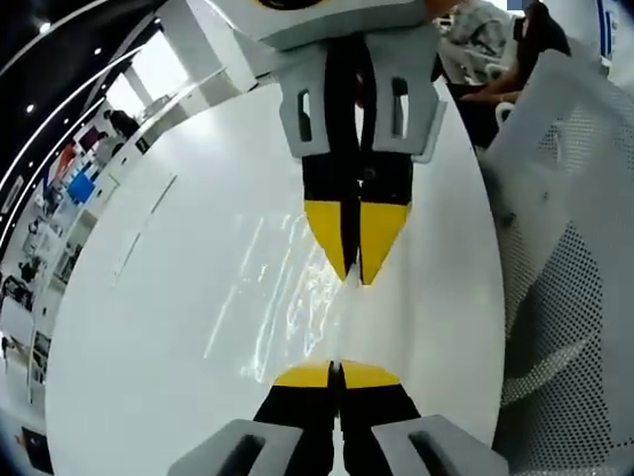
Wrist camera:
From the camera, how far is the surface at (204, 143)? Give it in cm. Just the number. 55.1
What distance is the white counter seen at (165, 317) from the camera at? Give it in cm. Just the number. 25.2
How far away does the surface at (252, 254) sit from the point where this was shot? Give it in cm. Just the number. 25.8
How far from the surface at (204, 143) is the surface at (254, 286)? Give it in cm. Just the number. 49.3
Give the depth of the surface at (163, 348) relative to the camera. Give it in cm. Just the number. 22.5
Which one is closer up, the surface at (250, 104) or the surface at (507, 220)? surface at (507, 220)
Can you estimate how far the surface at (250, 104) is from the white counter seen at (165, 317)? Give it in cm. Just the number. 61.2
